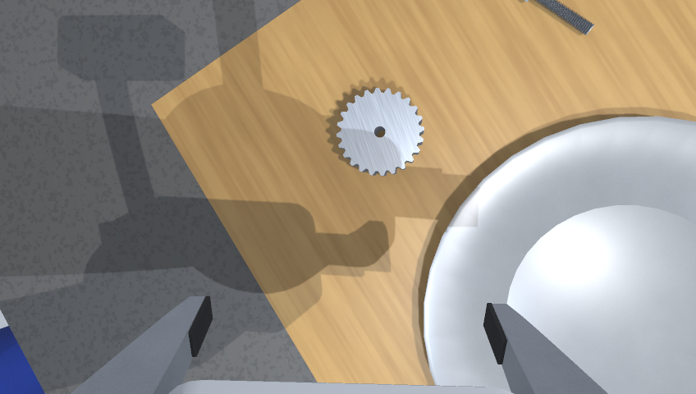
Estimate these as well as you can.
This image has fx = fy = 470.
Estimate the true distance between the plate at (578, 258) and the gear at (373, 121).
approx. 154 mm
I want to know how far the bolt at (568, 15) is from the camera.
approx. 287 mm
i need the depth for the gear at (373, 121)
approx. 289 mm
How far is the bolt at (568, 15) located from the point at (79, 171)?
approx. 348 mm
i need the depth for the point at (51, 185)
approx. 348 mm
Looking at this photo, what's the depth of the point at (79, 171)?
approx. 344 mm
